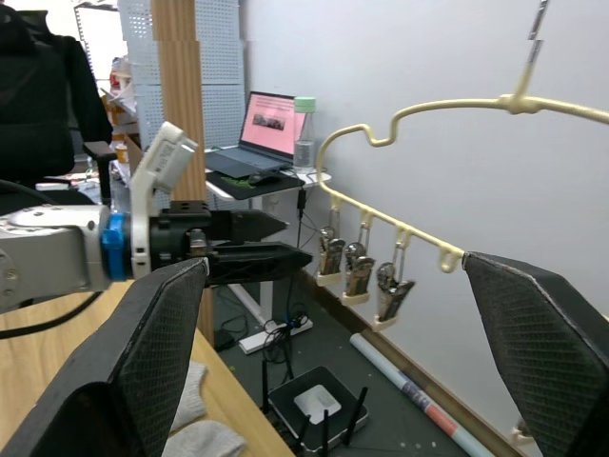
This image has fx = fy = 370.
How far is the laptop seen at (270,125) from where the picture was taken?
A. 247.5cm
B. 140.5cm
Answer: B
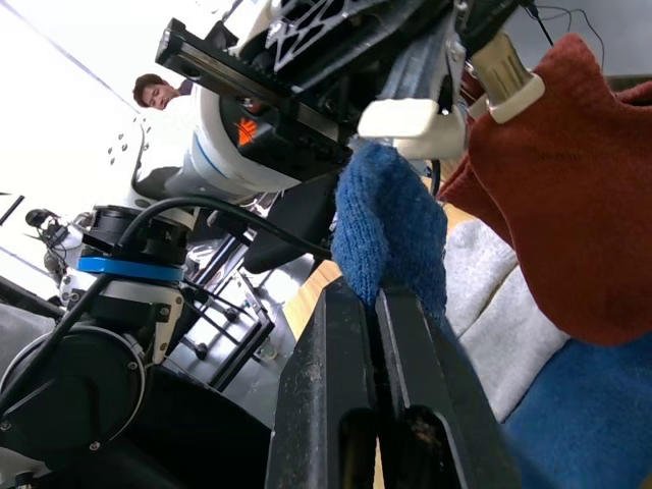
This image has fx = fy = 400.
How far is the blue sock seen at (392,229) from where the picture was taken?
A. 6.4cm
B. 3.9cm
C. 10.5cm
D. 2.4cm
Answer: C
